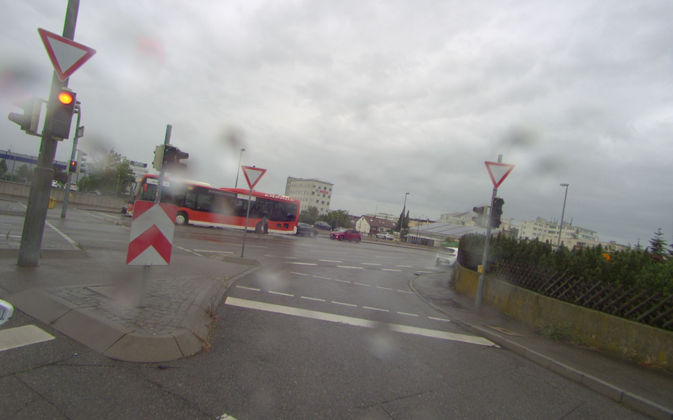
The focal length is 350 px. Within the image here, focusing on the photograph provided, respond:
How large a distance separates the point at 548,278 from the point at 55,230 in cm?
1512

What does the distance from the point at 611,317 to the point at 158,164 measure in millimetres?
10133

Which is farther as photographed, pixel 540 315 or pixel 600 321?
pixel 540 315

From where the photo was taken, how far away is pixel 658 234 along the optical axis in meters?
32.2

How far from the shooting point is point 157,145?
8169 mm

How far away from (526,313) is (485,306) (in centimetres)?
202

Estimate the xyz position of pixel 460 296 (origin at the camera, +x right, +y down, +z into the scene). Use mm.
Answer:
(4175, 2549, 11788)

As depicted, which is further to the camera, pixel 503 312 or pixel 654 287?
pixel 503 312

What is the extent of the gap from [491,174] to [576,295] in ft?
12.8

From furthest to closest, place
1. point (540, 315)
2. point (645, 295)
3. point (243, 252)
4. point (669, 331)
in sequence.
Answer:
point (243, 252) → point (540, 315) → point (645, 295) → point (669, 331)

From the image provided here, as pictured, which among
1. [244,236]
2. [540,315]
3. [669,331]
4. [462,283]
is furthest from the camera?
[244,236]

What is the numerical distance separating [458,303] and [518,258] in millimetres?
3662

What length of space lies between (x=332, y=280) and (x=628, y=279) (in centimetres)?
705

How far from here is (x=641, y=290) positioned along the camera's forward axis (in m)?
6.21

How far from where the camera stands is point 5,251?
665 centimetres

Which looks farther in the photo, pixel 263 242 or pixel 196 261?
pixel 263 242

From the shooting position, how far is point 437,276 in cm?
1806

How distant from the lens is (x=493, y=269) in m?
10.4

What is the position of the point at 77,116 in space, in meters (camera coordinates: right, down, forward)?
(-4.78, -1.81, 6.34)

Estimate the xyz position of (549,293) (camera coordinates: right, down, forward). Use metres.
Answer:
(4.72, 1.59, 7.72)

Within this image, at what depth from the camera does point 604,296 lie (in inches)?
272

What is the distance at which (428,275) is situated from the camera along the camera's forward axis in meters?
17.7

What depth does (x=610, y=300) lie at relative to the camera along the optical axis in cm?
656
